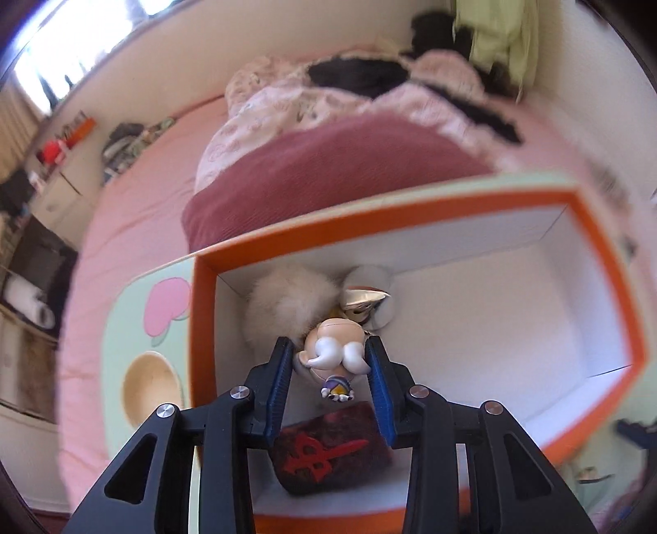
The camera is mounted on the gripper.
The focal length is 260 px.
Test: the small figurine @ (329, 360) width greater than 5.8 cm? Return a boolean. False
